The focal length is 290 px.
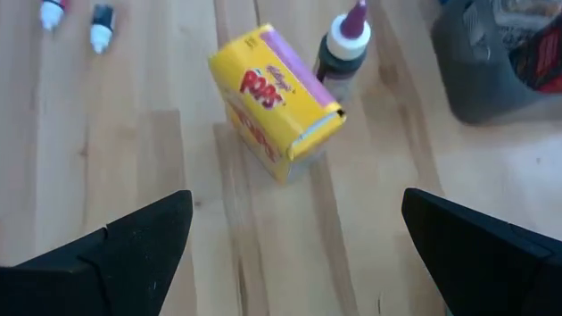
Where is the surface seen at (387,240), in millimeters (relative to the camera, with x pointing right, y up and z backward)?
(93, -72, -255)

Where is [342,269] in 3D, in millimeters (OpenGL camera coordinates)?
(52, -95, -249)

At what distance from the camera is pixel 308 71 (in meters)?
0.155

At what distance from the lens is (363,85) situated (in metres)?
0.289

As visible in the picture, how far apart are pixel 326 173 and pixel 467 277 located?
0.624ft

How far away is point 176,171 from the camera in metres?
0.264

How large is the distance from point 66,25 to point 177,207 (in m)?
0.317

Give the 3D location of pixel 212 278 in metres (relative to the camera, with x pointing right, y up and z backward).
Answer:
(-0.058, -0.102, -0.244)

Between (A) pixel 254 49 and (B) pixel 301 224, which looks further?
(B) pixel 301 224

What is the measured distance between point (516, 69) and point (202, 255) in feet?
1.048

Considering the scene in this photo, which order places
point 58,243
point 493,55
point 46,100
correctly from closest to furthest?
point 493,55
point 58,243
point 46,100

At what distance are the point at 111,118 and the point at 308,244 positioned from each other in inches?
8.61

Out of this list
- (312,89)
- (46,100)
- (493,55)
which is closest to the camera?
(312,89)

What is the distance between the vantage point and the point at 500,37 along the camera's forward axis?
217 mm

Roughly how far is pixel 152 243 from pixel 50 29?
0.334 metres

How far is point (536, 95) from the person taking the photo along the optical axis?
201 mm

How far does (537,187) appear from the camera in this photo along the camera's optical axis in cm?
26.9

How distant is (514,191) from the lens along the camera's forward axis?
268 millimetres

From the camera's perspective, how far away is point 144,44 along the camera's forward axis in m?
0.292

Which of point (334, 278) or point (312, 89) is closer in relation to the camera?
point (312, 89)

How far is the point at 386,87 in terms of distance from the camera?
0.289m

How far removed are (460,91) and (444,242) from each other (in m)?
0.233

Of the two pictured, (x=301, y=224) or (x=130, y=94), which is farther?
(x=130, y=94)
